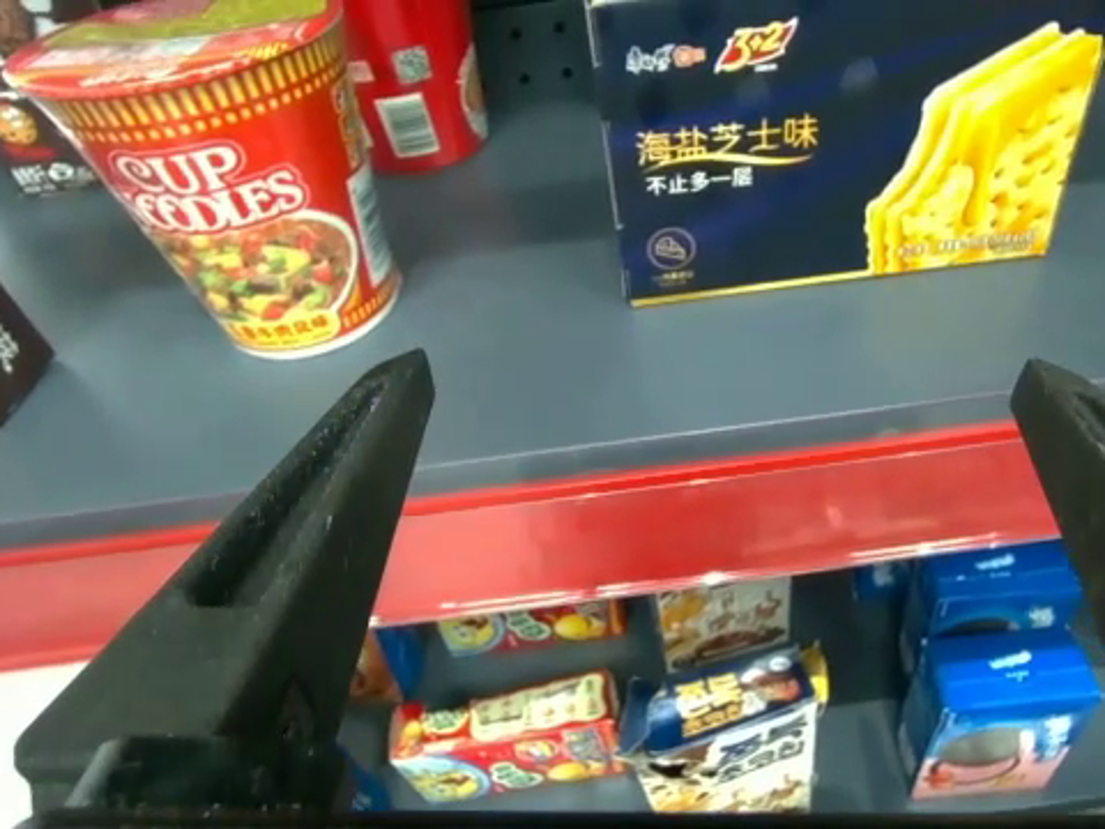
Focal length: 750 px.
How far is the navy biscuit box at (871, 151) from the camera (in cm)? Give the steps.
True size ≈ 16.3 cm
Edge pixels: (608, 151), (1073, 151)
Size in pixels = 1073 - 608 = 465 px
Depth = focal length * true size / size in pixels = 750 * 16.3 / 465 = 26.3 cm
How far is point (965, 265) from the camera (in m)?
0.291
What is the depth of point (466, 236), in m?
0.334
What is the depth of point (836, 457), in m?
0.232
